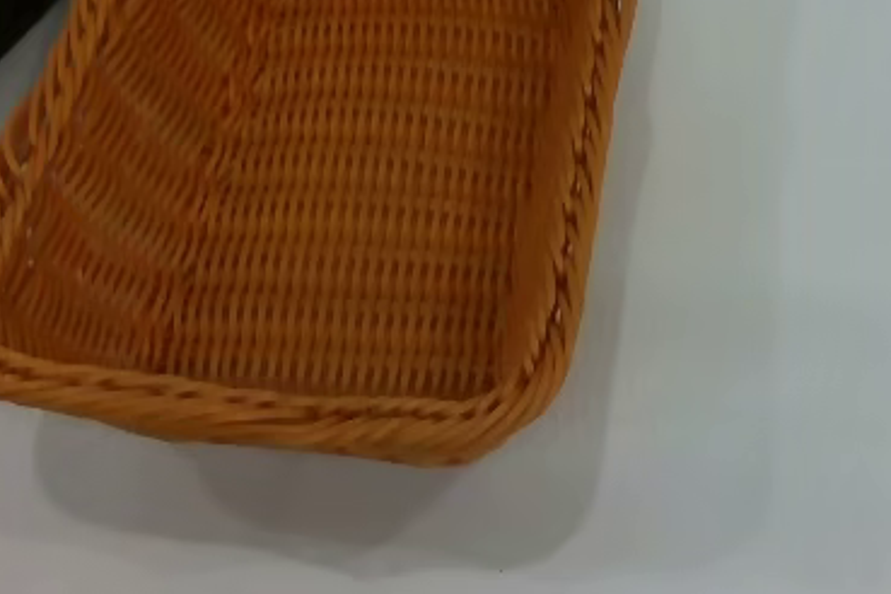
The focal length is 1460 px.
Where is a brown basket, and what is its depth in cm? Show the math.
Location: (290, 206)
Endpoints: (69, 27), (602, 164)
Span in the image = sqrt((602 - 69)**2 + (164 - 27)**2) = 550 px
Actual span ~ 19.5 cm
Distance from the camera = focal length * actual span / span in the image = 1460 * 19.5 / 550 = 51.8 cm
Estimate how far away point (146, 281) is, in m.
0.53
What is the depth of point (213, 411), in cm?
42.0
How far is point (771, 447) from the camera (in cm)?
51.7
